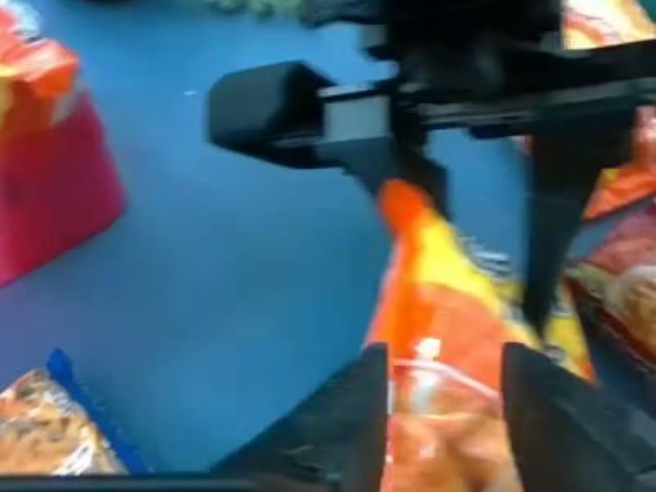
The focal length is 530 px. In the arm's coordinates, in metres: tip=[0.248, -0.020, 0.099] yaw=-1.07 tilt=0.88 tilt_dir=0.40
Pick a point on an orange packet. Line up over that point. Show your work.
Orange packet: pixel (438, 373)
Spot straight below the gripper: (436, 386)
Gap right in the picture: about 0.001 m
Gap up in the picture: about 0.003 m
Picture right, in the arm's axes = (cos(yaw), sin(yaw)) = (cos(-1.07), sin(-1.07)) = (0.480, -0.877)
Picture up, in the arm's axes = (-sin(yaw), cos(yaw)) = (0.877, 0.480)
Move = gap right * picture right + gap up * picture up = 0.001 * (0.480, -0.877) + 0.003 * (0.877, 0.480) = (0.003, 0.001) m
Goal = tip + move = (0.248, -0.020) + (0.003, 0.001) = (0.251, -0.019) m
Distance to move = sqrt(0.003^2 + 0.001^2) = 0.003 m
Lined up already (within 0.02 m)? 0.003 < 0.02, so yes
